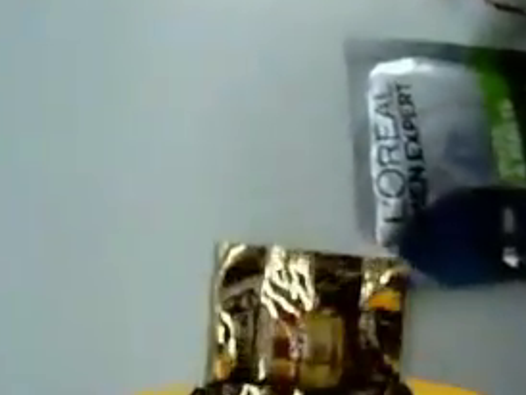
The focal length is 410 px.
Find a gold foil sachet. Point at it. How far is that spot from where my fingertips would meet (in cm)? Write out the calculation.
Where the fingertips would meet: at (274, 372), depth ~ 12.4 cm
Gold foil sachet: at (308, 323), depth ~ 12.8 cm
Ahead = object depth - fingertip depth = 12.8 - 12.4 = 0.4 cm
Right of the fingertips ~ 1.1 cm
Down from the fingertips ~ -1.6 cm
Total distance = sqrt(ahead**2 + right**2 + down**2) = sqrt(0.4**2 + 1.1**2 + (-1.6)**2) = 2.0 cm
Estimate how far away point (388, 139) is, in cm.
16.7
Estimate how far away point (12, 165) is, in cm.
17.5
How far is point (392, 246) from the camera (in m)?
0.15
